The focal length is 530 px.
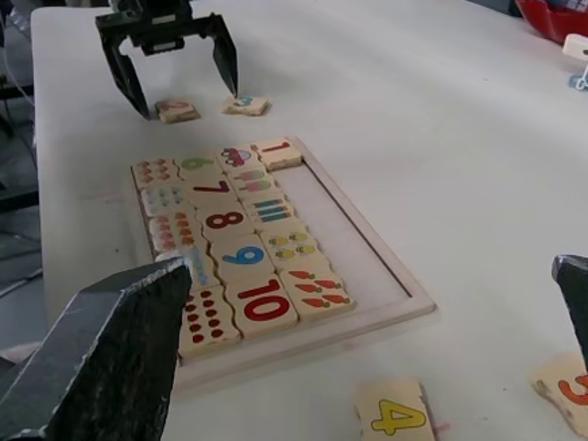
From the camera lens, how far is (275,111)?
44.4cm

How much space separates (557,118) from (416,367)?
0.30 m

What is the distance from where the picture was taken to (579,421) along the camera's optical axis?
195 millimetres

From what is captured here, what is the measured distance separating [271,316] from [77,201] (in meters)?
0.17

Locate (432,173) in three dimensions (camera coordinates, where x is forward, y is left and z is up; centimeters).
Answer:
(35.2, -9.3, 3.2)

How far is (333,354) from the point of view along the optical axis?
0.749 ft

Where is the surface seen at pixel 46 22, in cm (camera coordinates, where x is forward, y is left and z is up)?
(69.9, 32.0, 25.6)

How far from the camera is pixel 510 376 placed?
21.4cm

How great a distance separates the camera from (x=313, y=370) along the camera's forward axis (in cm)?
22.2

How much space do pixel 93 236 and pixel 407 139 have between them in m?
0.23

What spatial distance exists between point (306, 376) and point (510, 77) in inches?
15.88

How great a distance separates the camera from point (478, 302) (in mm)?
251

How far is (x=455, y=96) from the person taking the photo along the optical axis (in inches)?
18.14

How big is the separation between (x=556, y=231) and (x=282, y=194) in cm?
16.4

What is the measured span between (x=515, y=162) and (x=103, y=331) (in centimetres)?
35.0

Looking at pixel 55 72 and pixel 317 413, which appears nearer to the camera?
pixel 317 413

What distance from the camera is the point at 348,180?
348 mm

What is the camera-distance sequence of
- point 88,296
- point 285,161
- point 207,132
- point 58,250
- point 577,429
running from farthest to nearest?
point 207,132, point 285,161, point 58,250, point 577,429, point 88,296

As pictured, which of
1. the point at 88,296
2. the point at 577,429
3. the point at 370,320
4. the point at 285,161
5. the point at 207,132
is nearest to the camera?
the point at 88,296

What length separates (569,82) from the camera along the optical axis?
1.561 ft

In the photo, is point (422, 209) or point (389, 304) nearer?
point (389, 304)

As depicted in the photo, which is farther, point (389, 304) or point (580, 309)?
point (389, 304)

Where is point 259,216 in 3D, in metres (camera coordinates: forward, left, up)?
(0.312, 0.020, 0.002)
